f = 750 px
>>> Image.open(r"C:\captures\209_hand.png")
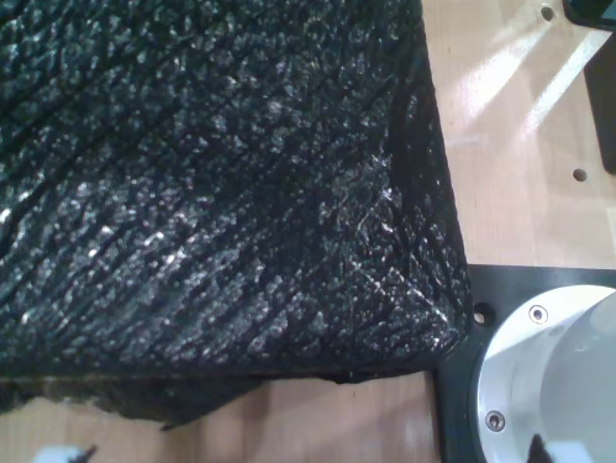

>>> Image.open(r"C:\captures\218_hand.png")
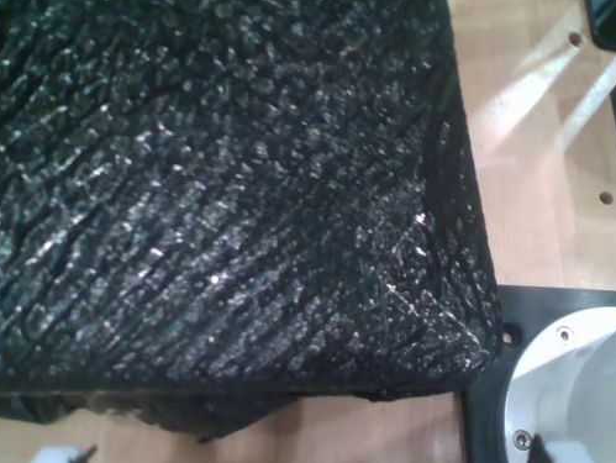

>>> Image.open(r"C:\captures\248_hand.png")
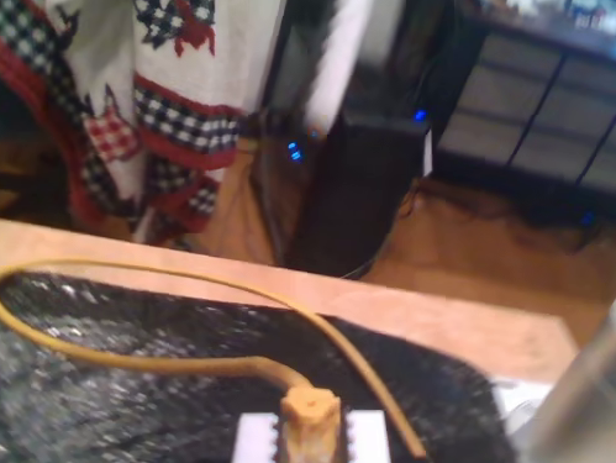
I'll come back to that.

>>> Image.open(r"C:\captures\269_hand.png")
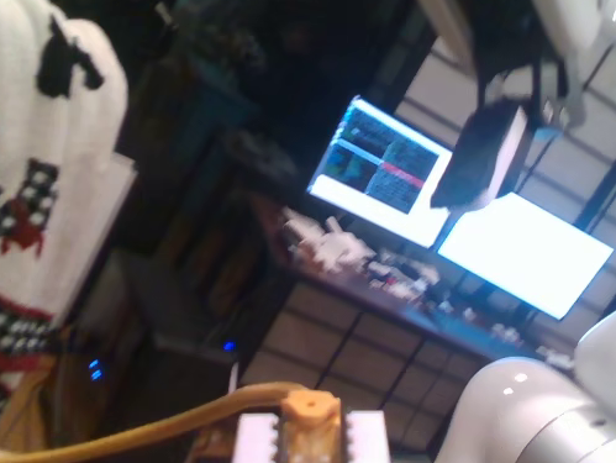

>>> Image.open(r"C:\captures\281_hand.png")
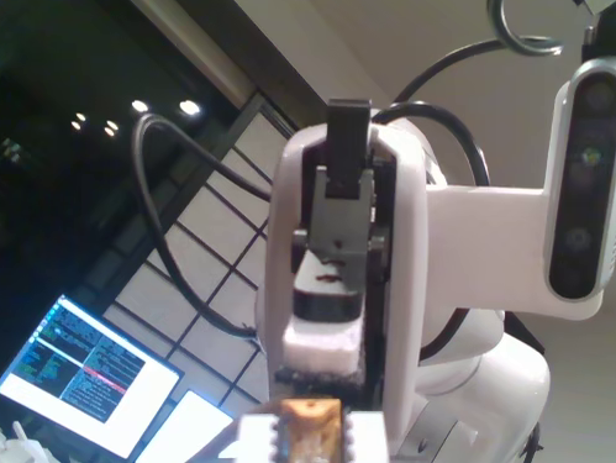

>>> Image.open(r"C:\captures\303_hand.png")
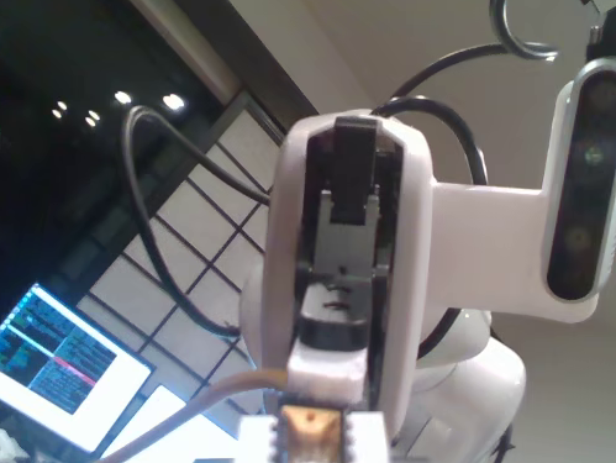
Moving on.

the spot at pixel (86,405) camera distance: 2234 mm.
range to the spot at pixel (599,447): 3125 mm.
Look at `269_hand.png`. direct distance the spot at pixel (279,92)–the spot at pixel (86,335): 1119 mm.
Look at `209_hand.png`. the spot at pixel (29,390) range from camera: 282 mm.
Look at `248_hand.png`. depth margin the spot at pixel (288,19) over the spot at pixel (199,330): 1658 mm.
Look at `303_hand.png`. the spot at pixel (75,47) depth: 2924 mm.
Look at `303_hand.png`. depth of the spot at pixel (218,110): 3228 mm.
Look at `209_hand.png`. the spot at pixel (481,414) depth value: 313 mm.
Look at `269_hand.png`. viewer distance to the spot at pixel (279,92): 2702 mm.
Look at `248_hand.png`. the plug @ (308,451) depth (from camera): 124 mm.
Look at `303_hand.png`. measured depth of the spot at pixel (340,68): 3131 mm.
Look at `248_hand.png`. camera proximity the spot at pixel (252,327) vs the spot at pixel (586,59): The spot at pixel (252,327).
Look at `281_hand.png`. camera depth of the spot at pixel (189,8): 3045 mm.
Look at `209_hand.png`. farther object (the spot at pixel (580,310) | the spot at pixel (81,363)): The spot at pixel (580,310).
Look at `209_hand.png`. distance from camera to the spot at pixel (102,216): 224 mm.
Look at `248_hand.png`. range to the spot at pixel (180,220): 1348 mm.
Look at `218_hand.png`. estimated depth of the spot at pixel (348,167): 263 mm.
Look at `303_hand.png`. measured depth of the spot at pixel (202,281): 2838 mm.
